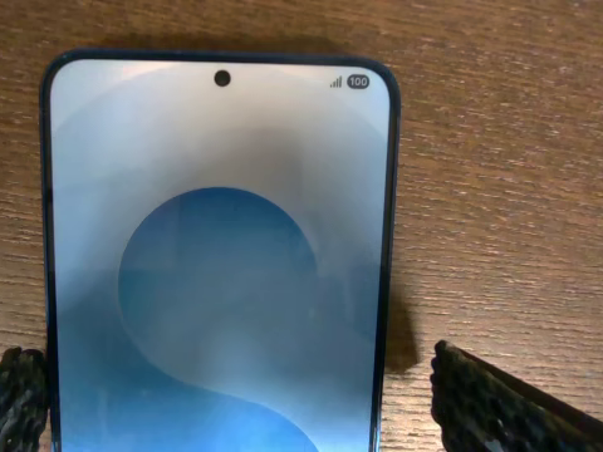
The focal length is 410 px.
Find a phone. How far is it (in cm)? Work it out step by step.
Pixel: (220, 152)
Edge pixels: (45, 250), (390, 250)
Span in pixels = 390 - 45 = 345 px
True span ≈ 8.0 cm
Distance from the camera = focal length × true span / span in pixels = 410 × 8.0 / 345 = 9.5 cm
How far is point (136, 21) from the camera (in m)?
0.10
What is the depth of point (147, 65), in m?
0.09
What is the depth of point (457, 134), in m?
0.11
